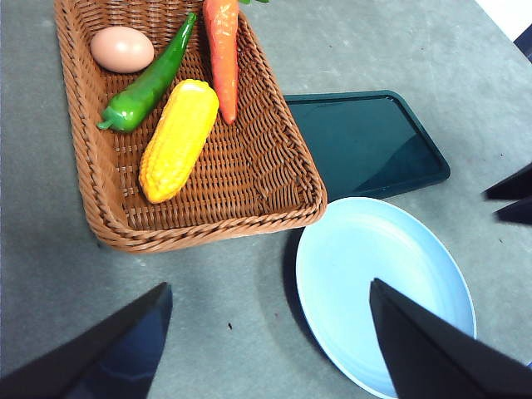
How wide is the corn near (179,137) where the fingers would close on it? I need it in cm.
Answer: ~4.2 cm
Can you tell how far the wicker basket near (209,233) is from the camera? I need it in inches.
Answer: ~11.0 in
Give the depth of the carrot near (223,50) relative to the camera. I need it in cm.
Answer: ~40.3 cm
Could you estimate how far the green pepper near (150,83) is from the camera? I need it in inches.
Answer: ~14.4 in
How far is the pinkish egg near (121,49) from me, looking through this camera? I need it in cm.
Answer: ~36.8 cm
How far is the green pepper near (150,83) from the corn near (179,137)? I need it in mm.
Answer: ~81 mm
